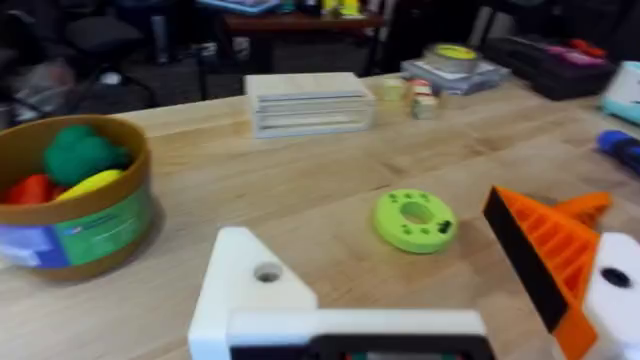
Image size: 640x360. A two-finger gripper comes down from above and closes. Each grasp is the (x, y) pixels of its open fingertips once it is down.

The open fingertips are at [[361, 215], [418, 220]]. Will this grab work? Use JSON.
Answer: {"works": true}

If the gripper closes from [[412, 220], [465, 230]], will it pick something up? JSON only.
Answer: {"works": true}

